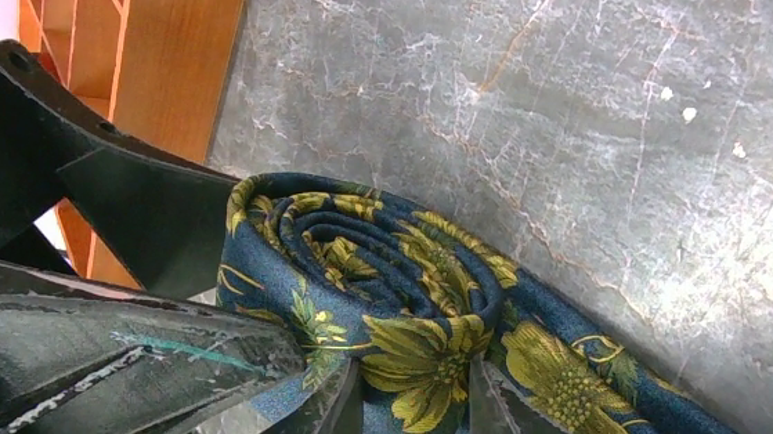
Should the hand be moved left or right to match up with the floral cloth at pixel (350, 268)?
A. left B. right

A

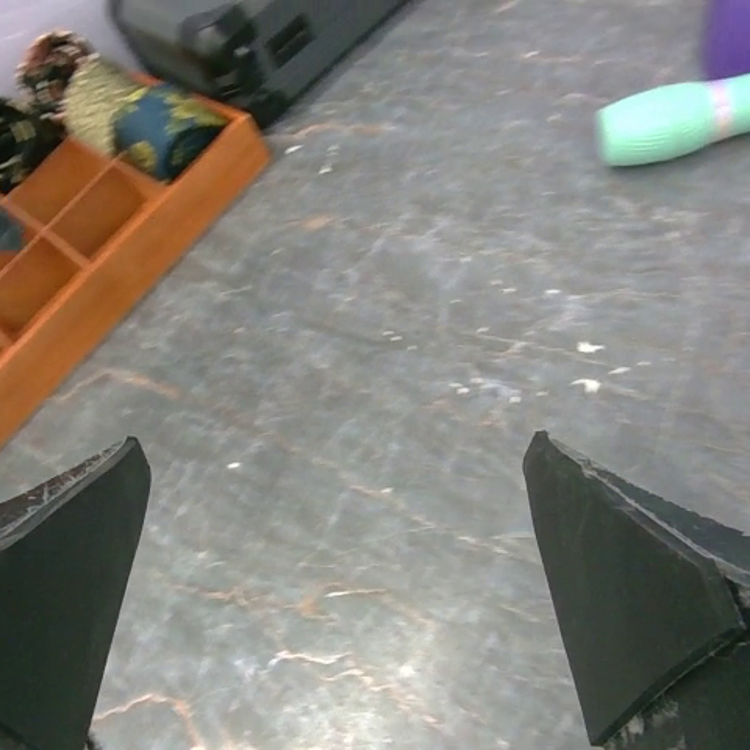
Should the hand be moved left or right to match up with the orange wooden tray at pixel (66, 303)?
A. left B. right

A

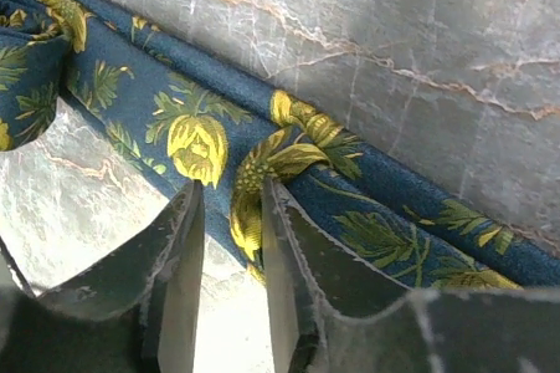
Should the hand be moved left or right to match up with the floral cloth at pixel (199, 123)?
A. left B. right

A

